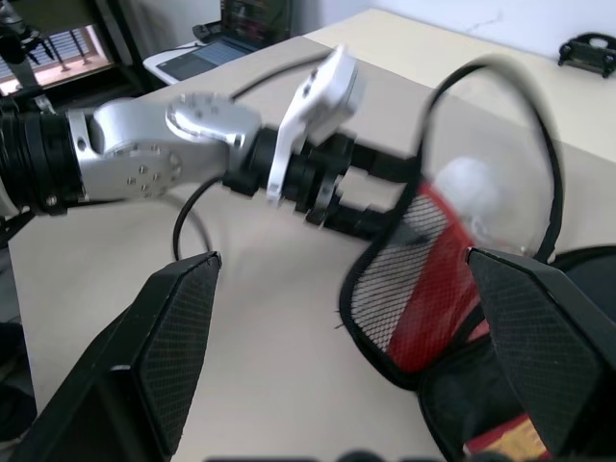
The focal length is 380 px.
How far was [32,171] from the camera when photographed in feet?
0.763

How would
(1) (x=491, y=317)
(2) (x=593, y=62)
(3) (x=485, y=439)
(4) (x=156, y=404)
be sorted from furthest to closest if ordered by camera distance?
(2) (x=593, y=62) → (3) (x=485, y=439) → (1) (x=491, y=317) → (4) (x=156, y=404)

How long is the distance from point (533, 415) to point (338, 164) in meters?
0.216

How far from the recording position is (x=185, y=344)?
77 millimetres

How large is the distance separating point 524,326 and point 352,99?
0.601ft

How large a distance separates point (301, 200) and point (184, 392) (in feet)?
0.710

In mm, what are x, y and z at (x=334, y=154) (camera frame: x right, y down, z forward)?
(24, -55, 272)

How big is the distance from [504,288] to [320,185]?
0.201 metres

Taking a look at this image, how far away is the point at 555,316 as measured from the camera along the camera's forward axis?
0.069 metres

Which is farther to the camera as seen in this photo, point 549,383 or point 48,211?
point 48,211

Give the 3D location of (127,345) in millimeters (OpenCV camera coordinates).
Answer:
(-28, 19, 62)

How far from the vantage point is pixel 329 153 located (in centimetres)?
27.1

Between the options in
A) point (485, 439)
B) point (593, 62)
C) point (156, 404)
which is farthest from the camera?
point (593, 62)

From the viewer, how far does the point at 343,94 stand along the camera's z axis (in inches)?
8.75

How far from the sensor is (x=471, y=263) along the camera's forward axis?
108mm

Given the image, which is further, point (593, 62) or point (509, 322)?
point (593, 62)

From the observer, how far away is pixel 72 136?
237 millimetres

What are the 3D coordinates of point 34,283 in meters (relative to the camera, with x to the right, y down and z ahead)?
(-0.268, 0.052, 0.379)

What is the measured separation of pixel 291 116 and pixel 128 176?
0.117m

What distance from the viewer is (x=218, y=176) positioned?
291 mm

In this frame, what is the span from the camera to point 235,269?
36.2 cm

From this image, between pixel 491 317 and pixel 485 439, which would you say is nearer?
pixel 491 317

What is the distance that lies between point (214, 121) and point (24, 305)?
0.880 feet
